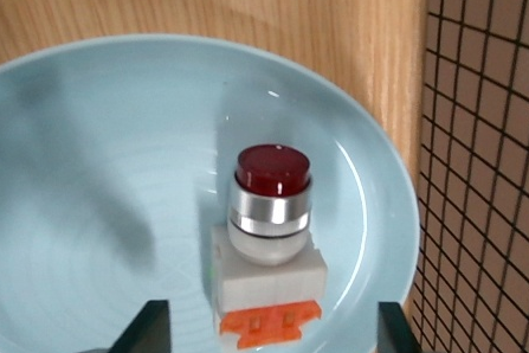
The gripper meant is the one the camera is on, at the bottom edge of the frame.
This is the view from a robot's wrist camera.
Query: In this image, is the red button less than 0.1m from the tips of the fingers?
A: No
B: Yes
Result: B
